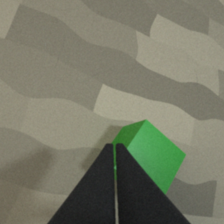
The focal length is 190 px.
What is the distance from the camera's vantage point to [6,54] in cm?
17.5

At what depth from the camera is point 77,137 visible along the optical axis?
182 millimetres

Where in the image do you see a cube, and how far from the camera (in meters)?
[151,152], 0.154 meters

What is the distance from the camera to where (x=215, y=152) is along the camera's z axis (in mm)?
238

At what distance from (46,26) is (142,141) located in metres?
0.14

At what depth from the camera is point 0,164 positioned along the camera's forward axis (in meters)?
0.16

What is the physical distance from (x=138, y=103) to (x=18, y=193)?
5.57 inches

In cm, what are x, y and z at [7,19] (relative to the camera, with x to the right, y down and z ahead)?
(-9.6, -8.5, 18.1)

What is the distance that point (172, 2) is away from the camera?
26.2 cm

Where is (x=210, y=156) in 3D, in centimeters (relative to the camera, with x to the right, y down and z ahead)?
(11.8, 5.4, 23.4)

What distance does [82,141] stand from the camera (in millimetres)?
183

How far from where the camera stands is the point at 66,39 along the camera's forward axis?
19.8 centimetres

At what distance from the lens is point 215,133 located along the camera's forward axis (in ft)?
0.80
